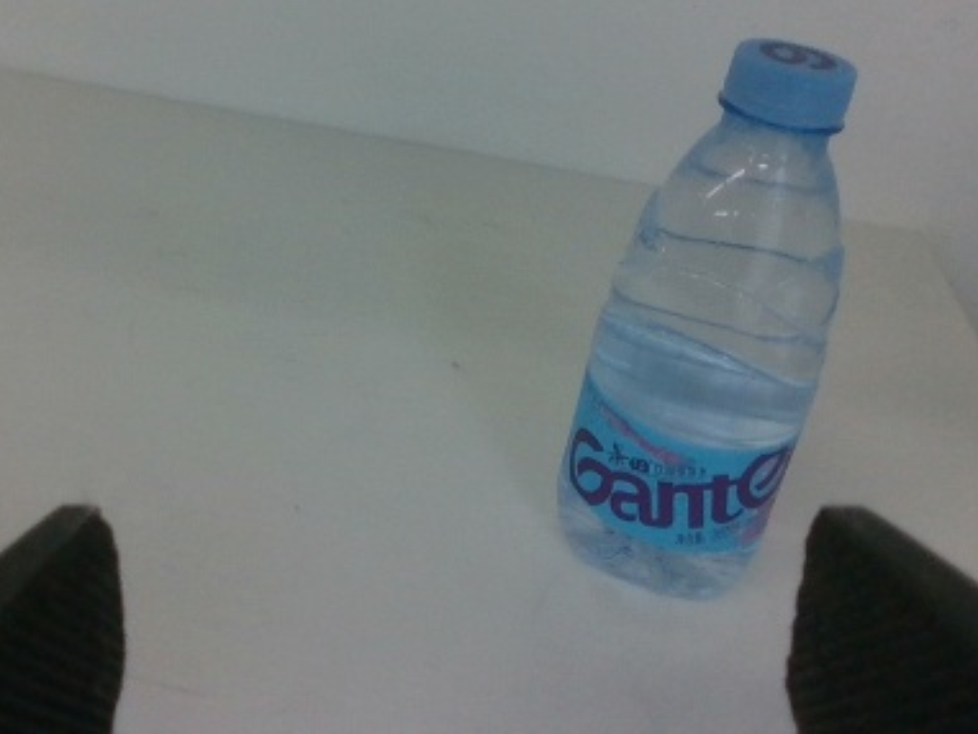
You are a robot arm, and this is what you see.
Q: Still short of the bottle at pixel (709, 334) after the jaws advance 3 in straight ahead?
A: Yes.
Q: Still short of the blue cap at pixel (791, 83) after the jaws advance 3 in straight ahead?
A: Yes.
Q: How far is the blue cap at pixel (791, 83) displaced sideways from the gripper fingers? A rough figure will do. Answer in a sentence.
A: The horizontal offset in the image from the tool tip to the blue cap at pixel (791, 83) is 9 cm right.
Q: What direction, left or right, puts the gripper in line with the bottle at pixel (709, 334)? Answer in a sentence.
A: Horizontally, the bottle at pixel (709, 334) is offset from the gripper to the right.
